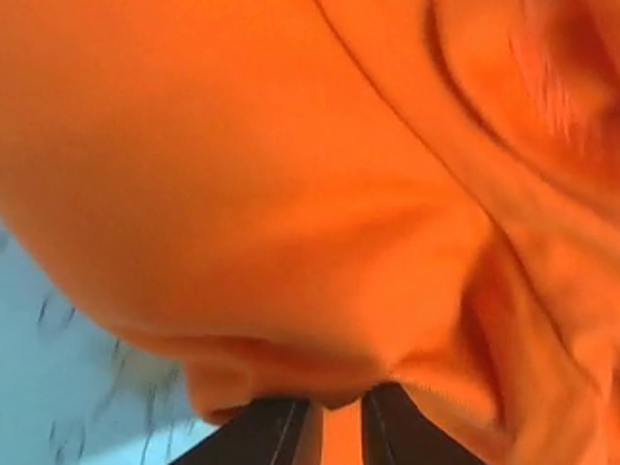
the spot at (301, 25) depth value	12.4 cm
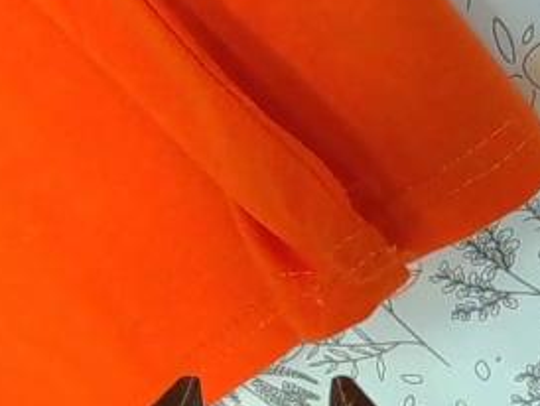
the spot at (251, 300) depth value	22.7 cm
